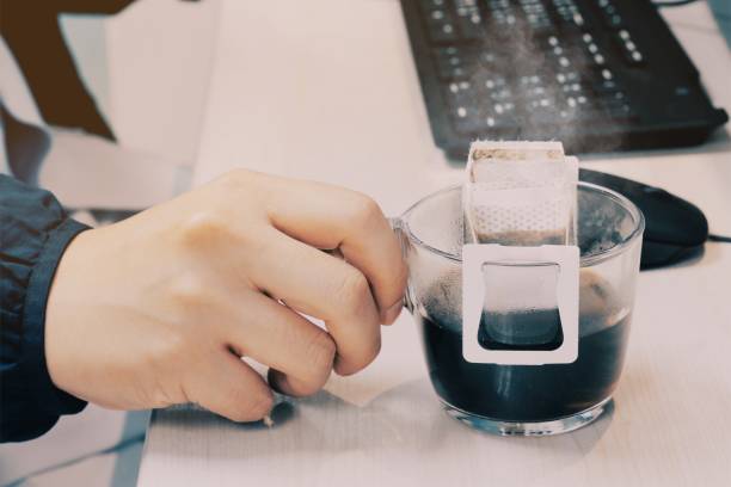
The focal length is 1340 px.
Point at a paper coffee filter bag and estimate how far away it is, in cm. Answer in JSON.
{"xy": [520, 193], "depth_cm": 49.3}
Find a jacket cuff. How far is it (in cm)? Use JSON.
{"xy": [37, 324], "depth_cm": 54.3}
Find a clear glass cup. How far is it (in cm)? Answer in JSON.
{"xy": [524, 383], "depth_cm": 50.0}
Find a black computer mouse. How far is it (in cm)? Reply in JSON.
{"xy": [661, 220], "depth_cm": 60.5}
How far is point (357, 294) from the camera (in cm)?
50.7
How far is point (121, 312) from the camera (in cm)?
52.8
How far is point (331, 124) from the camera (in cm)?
77.0
